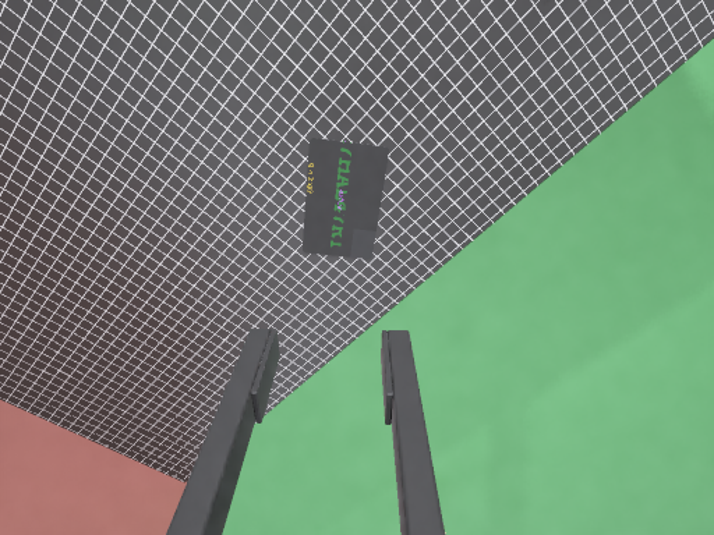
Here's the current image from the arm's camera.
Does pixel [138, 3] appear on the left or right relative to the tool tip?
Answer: Should be left.
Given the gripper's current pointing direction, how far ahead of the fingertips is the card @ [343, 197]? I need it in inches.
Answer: Still 6.3 in.
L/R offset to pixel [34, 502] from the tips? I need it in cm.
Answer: About 27.0 cm left, I think.
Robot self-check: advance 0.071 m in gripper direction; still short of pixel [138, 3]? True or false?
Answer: true
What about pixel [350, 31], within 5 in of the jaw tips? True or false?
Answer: false
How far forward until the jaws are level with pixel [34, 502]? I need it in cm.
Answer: Estimated 9.2 cm.
